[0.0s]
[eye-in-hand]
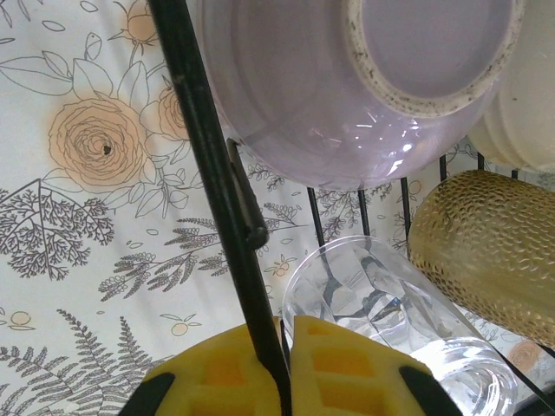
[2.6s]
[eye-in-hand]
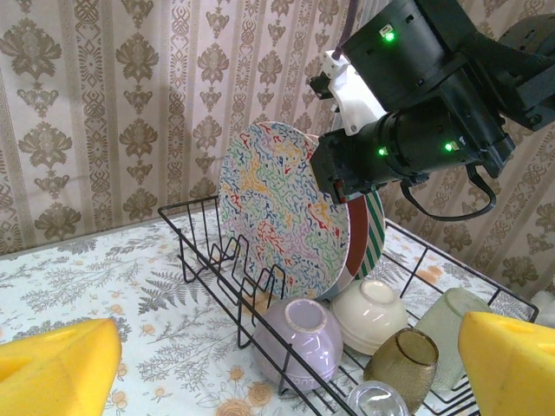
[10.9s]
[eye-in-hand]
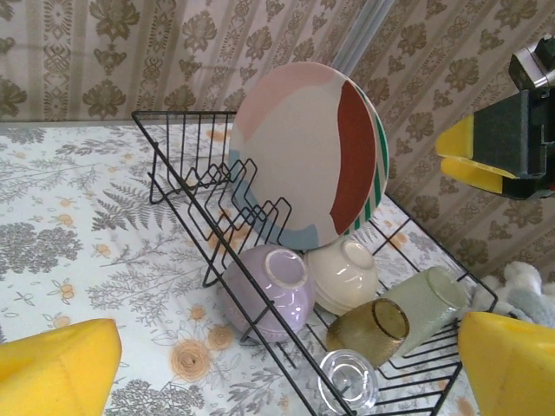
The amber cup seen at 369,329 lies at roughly 362 millimeters from the camera.
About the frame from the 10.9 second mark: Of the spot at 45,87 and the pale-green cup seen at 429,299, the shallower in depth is the pale-green cup seen at 429,299.
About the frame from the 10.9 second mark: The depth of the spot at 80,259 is 371 millimeters.
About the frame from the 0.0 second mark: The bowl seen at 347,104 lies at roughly 87 millimeters from the camera.
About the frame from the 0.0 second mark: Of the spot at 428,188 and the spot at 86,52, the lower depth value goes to the spot at 86,52.
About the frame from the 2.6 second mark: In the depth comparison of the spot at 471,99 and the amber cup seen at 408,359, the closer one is the spot at 471,99.
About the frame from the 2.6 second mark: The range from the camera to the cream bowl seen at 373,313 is 441 millimeters.
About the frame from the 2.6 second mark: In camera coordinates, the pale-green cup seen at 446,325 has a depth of 394 millimeters.
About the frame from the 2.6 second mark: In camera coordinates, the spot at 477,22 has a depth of 686 millimeters.
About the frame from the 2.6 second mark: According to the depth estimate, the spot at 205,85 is 639 millimeters from the camera.
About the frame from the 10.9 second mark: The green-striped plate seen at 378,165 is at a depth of 383 millimeters.
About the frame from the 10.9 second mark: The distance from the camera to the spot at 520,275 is 591 millimeters.
